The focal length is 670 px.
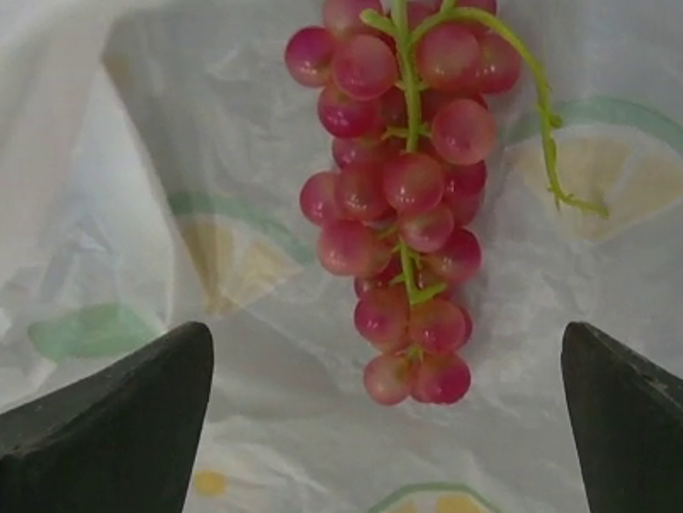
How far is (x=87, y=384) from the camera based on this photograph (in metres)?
0.108

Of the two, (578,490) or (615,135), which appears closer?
(615,135)

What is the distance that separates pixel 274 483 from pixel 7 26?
21.2 centimetres

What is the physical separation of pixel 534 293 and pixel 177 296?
0.143m

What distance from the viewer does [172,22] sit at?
231 millimetres

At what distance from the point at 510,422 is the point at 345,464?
0.247 ft

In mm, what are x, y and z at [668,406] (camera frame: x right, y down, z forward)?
(47, 22, 92)

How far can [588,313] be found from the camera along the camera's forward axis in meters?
0.235

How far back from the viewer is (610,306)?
0.232 metres

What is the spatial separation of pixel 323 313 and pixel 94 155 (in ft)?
0.345

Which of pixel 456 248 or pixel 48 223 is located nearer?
pixel 456 248

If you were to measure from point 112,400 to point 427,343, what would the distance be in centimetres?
14.4

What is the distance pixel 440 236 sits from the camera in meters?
0.213

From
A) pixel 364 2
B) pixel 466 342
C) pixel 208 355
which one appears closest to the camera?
pixel 208 355

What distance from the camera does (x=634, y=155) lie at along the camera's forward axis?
211 mm

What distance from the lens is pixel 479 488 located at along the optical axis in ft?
0.907

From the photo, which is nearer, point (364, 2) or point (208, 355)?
point (208, 355)

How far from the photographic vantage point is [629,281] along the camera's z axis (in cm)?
22.7

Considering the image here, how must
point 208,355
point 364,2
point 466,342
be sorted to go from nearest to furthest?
point 208,355 → point 364,2 → point 466,342

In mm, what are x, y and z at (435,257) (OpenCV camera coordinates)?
(32, 0, 222)

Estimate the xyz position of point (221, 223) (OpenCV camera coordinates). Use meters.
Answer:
(-0.045, -0.013, 0.258)

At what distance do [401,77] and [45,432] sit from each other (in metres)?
0.151

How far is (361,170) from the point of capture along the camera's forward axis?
0.696ft
